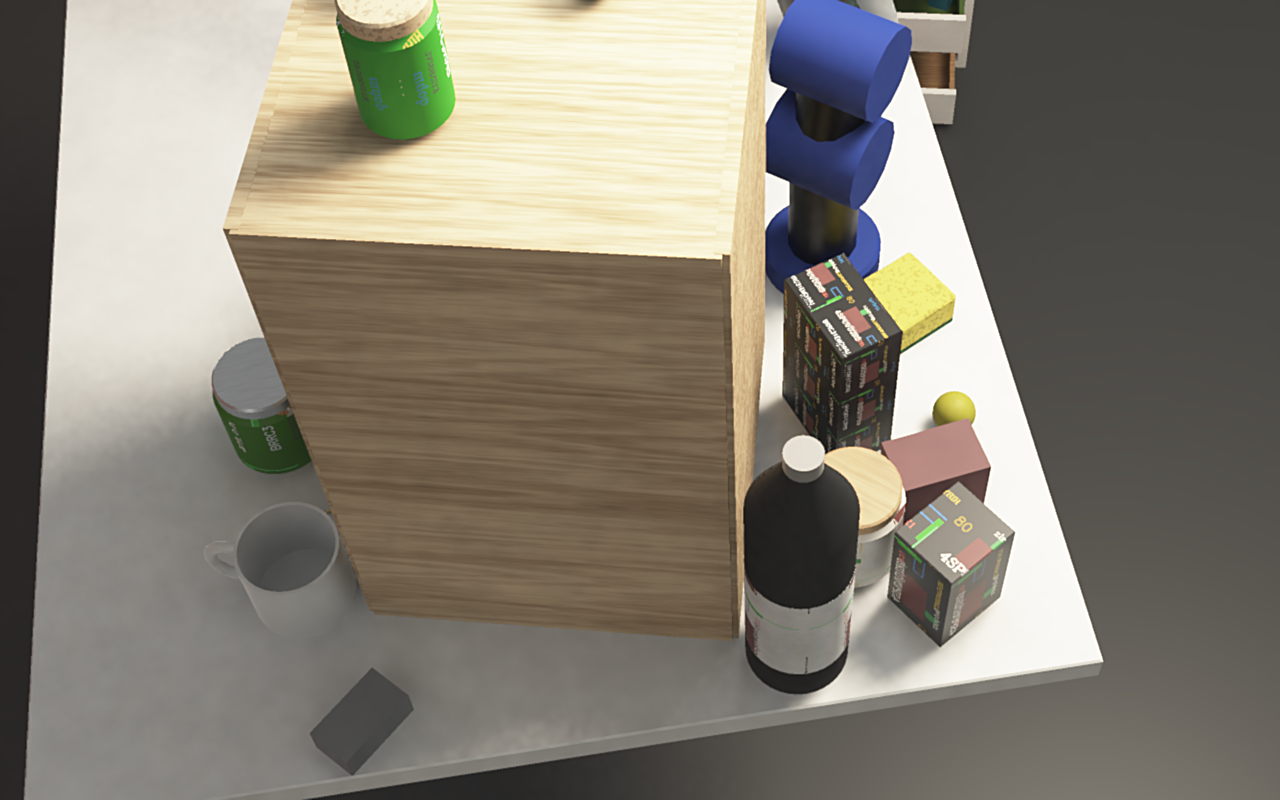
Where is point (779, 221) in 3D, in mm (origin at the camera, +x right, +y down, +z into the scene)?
(137, -175, 1771)

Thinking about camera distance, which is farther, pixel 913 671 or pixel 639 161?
pixel 913 671

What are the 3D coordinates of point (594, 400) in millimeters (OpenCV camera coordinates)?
(-32, 0, 1269)

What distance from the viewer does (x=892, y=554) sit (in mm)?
1509

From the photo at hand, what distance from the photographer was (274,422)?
63.28 inches

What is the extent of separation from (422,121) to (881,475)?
0.546 metres

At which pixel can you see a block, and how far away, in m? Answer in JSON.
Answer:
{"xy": [362, 721], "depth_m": 1.503}

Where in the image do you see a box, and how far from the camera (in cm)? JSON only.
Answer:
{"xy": [949, 563], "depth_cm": 145.9}

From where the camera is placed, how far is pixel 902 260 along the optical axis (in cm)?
172.9

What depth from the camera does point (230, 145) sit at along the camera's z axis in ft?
6.285

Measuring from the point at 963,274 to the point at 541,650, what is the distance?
1.848ft

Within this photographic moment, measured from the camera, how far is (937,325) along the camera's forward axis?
1720 millimetres

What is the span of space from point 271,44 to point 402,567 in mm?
751

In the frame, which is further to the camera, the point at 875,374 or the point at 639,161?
the point at 875,374

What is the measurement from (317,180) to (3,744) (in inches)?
66.09

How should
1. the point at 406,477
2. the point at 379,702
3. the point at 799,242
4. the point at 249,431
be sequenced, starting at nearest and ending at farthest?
the point at 406,477 < the point at 379,702 < the point at 249,431 < the point at 799,242

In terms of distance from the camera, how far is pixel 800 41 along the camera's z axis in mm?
1542

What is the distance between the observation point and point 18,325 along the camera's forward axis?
2992mm

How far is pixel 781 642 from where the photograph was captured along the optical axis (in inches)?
57.14
